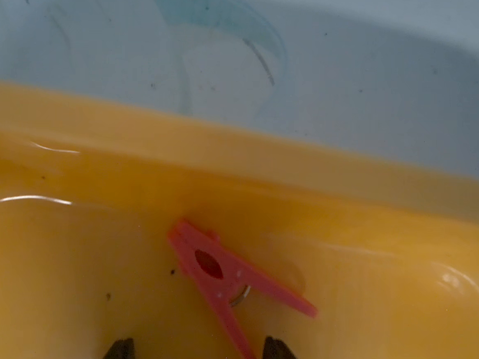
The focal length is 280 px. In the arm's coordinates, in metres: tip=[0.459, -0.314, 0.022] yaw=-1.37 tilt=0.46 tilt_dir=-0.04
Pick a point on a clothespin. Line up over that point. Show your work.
Clothespin: at (219, 273)
Spot straight below the gripper: (197, 338)
Offset right in the picture ≈ 0.008 m
Offset up in the picture ≈ 0.022 m
Picture right, in the arm's axes = (cos(yaw), sin(yaw)) = (cos(-1.37), sin(-1.37)) = (0.199, -0.980)
Picture up, in the arm's axes = (-sin(yaw), cos(yaw)) = (0.980, 0.199)
Move = offset right × picture right + offset up × picture up = 0.008 × (0.199, -0.980) + 0.022 × (0.980, 0.199) = (0.023, -0.003) m
Target = tip + move = (0.459, -0.314) + (0.023, -0.003) = (0.482, -0.317) m
Distance to move = √(0.023² + (-0.003)²) = 0.023 m
Lined up already (within 0.02 m)? 0.023 ≥ 0.02, so no
